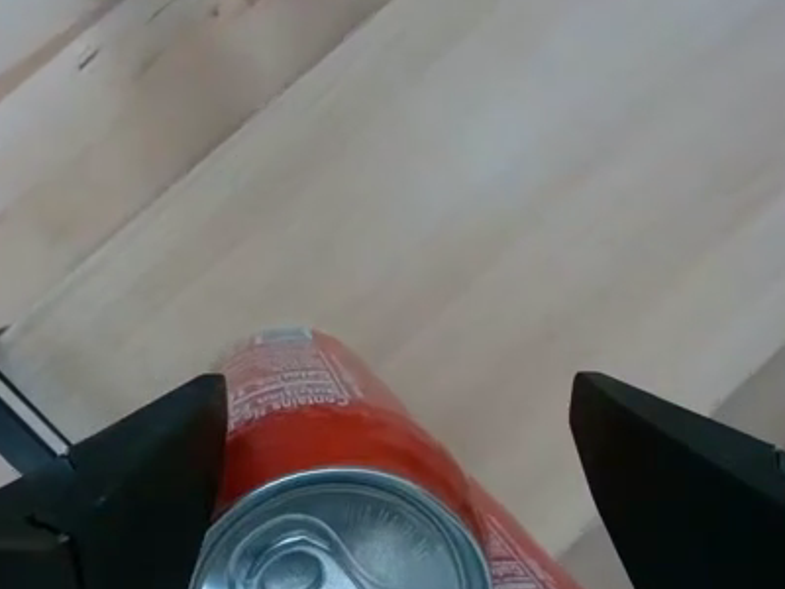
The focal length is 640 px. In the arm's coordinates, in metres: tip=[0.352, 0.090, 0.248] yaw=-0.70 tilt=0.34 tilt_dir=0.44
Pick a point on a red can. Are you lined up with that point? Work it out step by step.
Red can: at (318, 417)
Spot straight below the gripper: (330, 337)
Offset right in the image ≈ -0.014 m
Offset up in the image ≈ -0.004 m
Image right, in the arm's axes = (cos(yaw), sin(yaw)) = (cos(-0.70), sin(-0.70)) = (0.765, -0.644)
Image up, in the arm's axes = (-sin(yaw), cos(yaw)) = (0.644, 0.765)
Move = offset right × image right + offset up × image up = -0.014 × (0.765, -0.644) + (-0.004) × (0.644, 0.765) = (-0.013, 0.006) m
New position = tip + move = (0.352, 0.090) + (-0.013, 0.006) = (0.339, 0.096) m
Distance to move = √((-0.013)² + 0.006²) = 0.014 m
Lined up (within 0.02 m)? 0.014 < 0.02, so yes
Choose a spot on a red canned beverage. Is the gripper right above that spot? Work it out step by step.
Red canned beverage: at (367, 550)
Spot straight below the gripper: (330, 337)
Offset right in the image ≈ -0.008 m, after correcting for the viewing angle (in raw pixels, the point is right of the landing spot)
Offset up in the image ≈ -0.022 m
Image right, in the arm's axes = (cos(yaw), sin(yaw)) = (cos(-0.70), sin(-0.70)) = (0.765, -0.644)
Image up, in the arm's axes = (-sin(yaw), cos(yaw)) = (0.644, 0.765)
Move = offset right × image right + offset up × image up = -0.008 × (0.765, -0.644) + (-0.022) × (0.644, 0.765) = (-0.020, -0.012) m
New position = tip + move = (0.352, 0.090) + (-0.020, -0.012) = (0.332, 0.078) m
Distance to move = √((-0.020)² + (-0.012)²) = 0.023 m
Lined up (within 0.02 m)? 0.023 ≥ 0.02, so no
